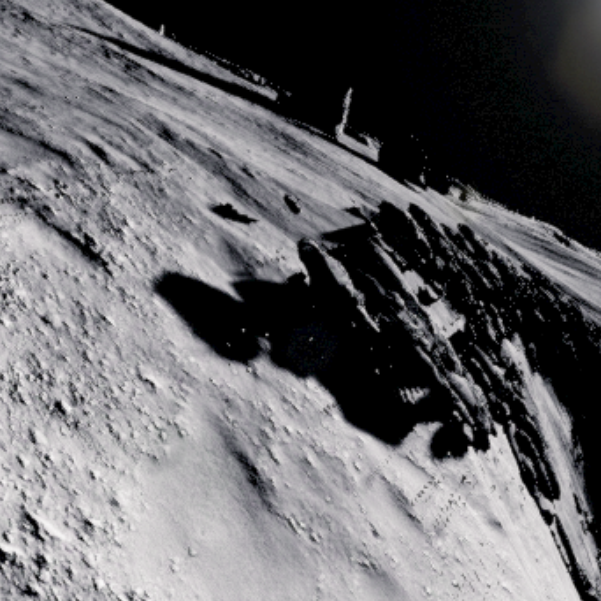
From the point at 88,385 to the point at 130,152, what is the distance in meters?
6.14

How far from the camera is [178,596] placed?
3.28 meters

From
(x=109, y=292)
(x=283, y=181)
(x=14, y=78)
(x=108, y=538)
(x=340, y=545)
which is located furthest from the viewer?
(x=283, y=181)

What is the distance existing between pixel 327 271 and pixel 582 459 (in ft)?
72.8

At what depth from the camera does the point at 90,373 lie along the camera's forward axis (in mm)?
4152

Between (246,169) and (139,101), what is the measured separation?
222 inches

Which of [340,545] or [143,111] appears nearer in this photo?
[340,545]

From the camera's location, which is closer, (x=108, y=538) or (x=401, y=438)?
(x=108, y=538)

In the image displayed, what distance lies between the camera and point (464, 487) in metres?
7.14

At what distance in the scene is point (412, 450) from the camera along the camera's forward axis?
23.1 feet

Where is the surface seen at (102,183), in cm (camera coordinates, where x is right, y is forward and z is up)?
(-227, 711, 141)

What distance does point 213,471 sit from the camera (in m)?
4.24

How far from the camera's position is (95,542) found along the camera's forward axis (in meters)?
3.13

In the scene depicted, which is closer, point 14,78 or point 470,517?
point 470,517

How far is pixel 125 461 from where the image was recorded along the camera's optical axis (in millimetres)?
3777

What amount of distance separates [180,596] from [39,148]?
5.30m

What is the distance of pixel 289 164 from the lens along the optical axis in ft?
64.8

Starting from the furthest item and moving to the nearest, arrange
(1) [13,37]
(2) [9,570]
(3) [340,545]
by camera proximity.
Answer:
(1) [13,37] → (3) [340,545] → (2) [9,570]

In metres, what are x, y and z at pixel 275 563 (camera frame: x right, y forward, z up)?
(-0.14, 3.99, -1.75)

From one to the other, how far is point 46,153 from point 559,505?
17.4 metres

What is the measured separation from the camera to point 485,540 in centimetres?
638

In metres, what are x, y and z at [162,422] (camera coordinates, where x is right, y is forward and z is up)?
(-0.93, 4.26, -0.84)

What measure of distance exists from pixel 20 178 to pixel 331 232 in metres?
8.32
